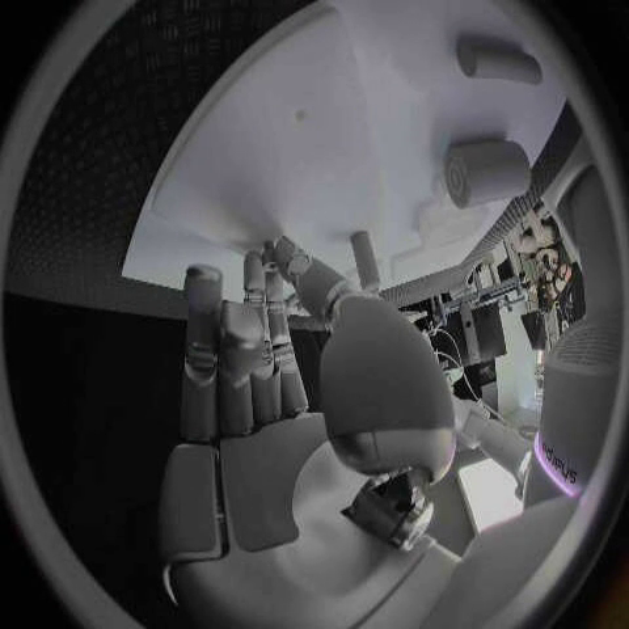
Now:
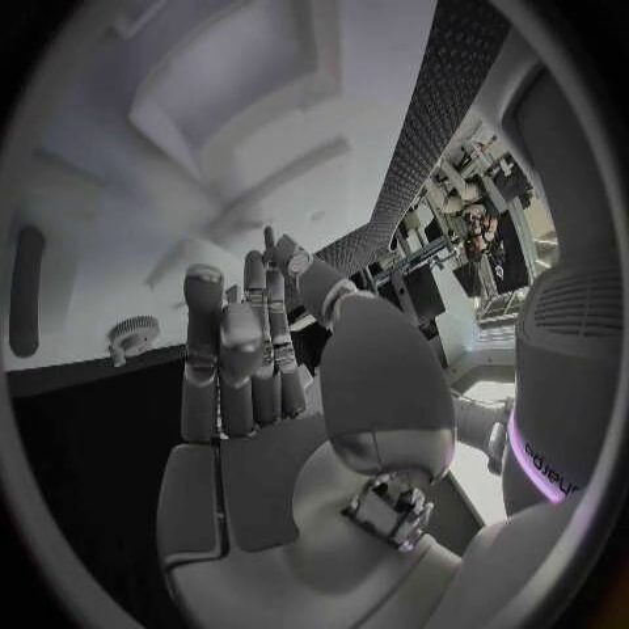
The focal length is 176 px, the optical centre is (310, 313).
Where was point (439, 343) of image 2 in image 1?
[495, 391]
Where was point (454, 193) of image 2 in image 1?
[529, 232]
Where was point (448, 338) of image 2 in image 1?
[505, 387]
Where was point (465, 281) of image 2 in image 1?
[531, 329]
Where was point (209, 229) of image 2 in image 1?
[395, 257]
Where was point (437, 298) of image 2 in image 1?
[500, 339]
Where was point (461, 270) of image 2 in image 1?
[529, 317]
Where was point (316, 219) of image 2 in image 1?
[436, 261]
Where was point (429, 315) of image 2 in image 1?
[490, 355]
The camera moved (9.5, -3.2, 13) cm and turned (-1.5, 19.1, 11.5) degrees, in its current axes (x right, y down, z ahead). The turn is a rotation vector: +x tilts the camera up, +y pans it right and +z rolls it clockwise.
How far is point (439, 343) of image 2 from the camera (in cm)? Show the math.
Same point in image 1: (495, 391)
Lens distortion: too large to triangulate
Depth by eye ≈ 323.7 cm
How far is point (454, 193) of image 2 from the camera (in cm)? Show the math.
Same point in image 1: (529, 232)
Lens distortion: too large to triangulate
Depth by eye ≈ 163.9 cm
